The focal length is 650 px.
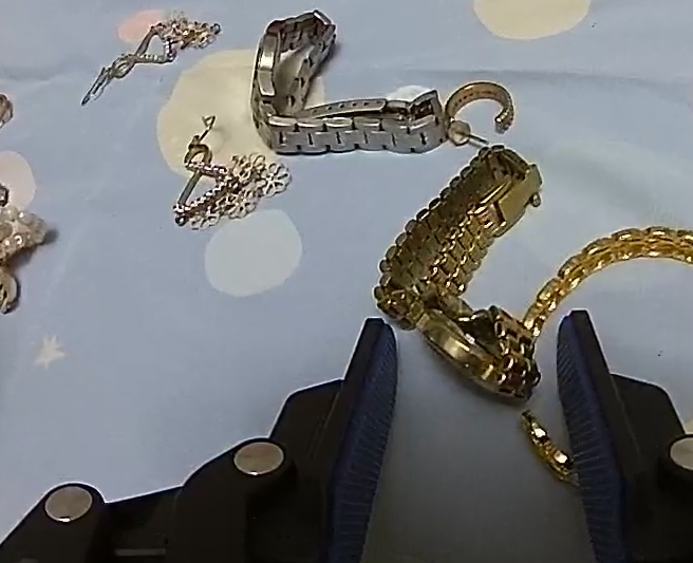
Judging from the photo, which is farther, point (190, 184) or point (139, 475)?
point (190, 184)

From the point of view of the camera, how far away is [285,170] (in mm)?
165

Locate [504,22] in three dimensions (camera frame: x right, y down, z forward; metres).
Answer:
(0.044, -0.073, 0.170)

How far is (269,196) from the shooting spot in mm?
163

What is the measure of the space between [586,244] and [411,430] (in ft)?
0.178

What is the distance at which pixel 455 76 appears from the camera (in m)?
0.165

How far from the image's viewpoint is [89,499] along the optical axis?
0.254 feet

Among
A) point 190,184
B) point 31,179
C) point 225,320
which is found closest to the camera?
point 225,320

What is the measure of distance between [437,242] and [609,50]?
7.6 cm

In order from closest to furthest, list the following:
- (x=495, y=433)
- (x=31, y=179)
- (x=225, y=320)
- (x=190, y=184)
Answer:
(x=495, y=433) < (x=225, y=320) < (x=190, y=184) < (x=31, y=179)

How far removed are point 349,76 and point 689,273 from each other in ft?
0.345

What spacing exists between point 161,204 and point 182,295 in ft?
0.100

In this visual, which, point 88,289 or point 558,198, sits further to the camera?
point 88,289

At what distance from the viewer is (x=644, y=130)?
14.1 cm

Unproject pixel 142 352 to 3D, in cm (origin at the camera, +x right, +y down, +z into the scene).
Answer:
(-4.9, 1.8, 15.1)

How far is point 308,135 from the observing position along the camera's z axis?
0.529 feet

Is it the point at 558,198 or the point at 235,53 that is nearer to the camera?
the point at 558,198

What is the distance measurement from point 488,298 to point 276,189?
62 mm

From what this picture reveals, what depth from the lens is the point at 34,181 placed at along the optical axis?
19.2cm

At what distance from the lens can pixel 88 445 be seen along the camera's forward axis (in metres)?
0.144

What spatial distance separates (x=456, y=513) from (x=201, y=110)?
13.2 centimetres

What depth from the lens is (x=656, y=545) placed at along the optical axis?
0.065m

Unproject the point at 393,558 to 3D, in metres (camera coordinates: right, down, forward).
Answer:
(0.007, 0.053, 0.116)
